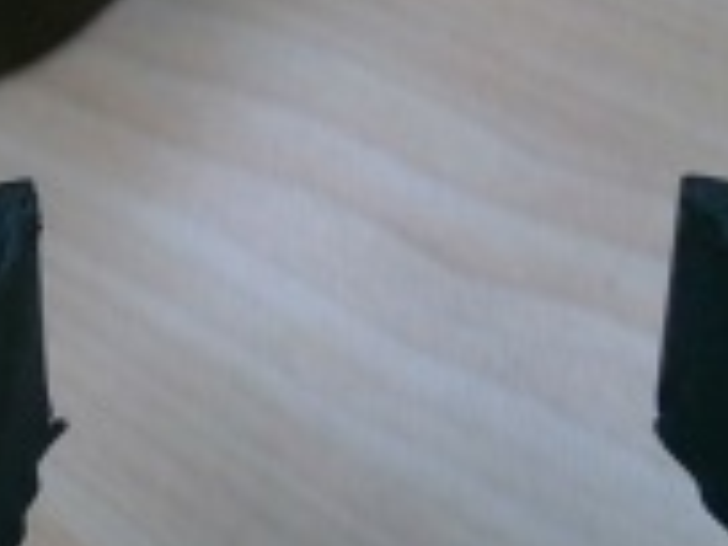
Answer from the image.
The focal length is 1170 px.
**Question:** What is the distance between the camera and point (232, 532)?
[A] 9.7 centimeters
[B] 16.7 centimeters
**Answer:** B

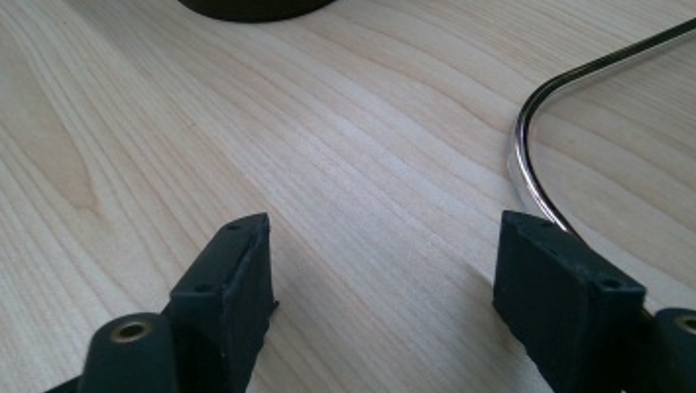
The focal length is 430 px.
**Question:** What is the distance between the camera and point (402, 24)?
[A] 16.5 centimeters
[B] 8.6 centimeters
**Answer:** A

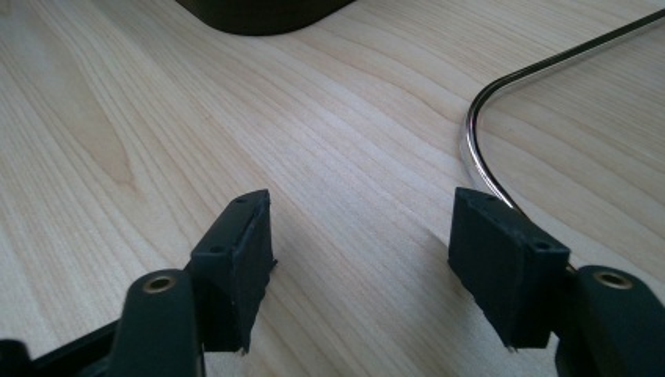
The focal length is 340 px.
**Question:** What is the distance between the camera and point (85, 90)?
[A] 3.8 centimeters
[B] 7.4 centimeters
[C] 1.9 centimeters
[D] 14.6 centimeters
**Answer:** D

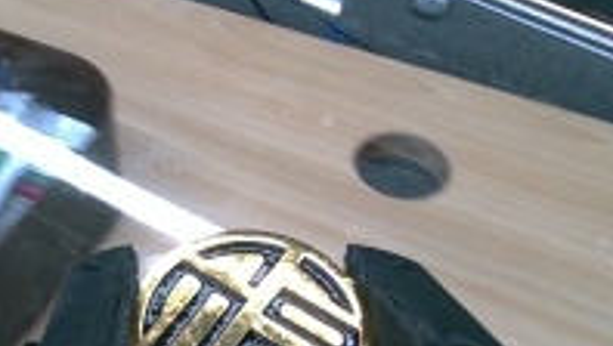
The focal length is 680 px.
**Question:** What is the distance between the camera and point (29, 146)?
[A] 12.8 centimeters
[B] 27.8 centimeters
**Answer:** B

